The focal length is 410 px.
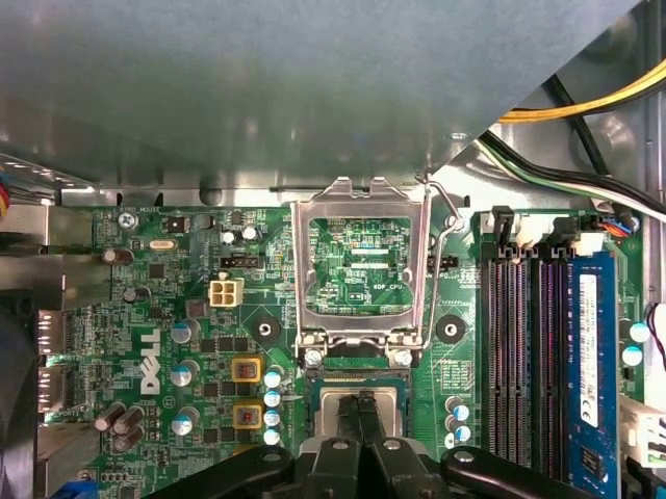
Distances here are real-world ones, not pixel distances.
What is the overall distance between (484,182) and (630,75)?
0.272 ft

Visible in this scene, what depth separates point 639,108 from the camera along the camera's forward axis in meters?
0.180

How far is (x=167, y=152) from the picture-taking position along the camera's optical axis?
117mm

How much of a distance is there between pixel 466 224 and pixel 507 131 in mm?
48

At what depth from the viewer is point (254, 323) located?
167mm

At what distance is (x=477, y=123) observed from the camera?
0.092 meters

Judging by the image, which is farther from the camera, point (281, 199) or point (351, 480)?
point (281, 199)

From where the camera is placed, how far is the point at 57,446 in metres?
0.141

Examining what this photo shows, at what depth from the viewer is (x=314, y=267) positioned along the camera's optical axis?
0.168m

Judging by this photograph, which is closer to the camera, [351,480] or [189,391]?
[351,480]

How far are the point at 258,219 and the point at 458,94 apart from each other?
0.108 meters

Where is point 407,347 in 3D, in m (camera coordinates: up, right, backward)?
(-0.037, 0.030, -0.164)

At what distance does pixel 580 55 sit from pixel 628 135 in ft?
0.137

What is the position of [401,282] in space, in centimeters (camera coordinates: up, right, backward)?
(-1.1, 2.8, -16.8)

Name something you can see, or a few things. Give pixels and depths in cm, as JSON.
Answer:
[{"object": "cpu", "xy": [331, 413], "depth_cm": 15.9}]

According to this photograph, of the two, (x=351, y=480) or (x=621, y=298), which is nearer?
(x=351, y=480)

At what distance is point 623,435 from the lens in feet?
0.495

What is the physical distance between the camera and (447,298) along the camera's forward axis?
16.8 cm
